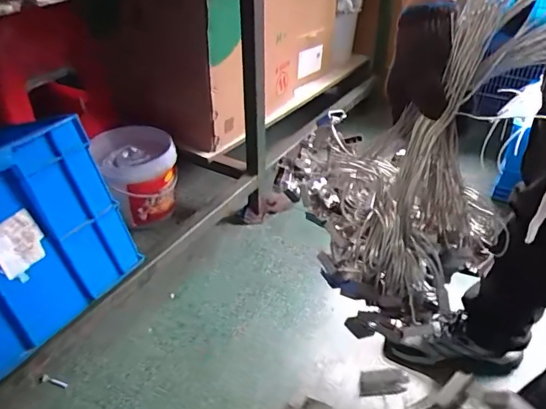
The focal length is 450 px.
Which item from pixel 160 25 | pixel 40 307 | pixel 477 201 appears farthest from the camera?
pixel 160 25

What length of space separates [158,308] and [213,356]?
0.615ft

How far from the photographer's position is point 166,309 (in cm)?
104.1

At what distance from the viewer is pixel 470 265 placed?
0.50 metres

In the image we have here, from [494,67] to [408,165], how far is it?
12.4 cm

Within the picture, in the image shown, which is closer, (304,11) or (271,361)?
(271,361)

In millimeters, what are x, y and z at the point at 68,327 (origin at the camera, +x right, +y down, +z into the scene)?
(-370, 223, 812)

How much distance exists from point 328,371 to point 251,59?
709 millimetres

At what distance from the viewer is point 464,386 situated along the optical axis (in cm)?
35.6

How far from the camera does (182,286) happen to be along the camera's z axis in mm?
1100

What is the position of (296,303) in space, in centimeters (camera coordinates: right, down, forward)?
(5.5, 23.2, 105.1)

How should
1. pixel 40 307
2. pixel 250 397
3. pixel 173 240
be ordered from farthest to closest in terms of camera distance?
1. pixel 173 240
2. pixel 250 397
3. pixel 40 307

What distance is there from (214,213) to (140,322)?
0.31 metres

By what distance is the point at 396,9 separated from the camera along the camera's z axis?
5.411ft

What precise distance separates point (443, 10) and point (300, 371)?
2.381 ft

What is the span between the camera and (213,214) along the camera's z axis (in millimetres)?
1106

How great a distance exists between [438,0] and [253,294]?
2.583 ft

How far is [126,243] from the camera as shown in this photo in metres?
0.93

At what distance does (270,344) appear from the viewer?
969mm

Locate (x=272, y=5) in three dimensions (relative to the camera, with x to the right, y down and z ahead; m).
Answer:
(-0.003, -0.573, 1.287)

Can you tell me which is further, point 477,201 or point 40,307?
point 40,307

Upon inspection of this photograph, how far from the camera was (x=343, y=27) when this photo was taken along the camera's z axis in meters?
1.66

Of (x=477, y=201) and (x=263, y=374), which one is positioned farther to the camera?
(x=263, y=374)
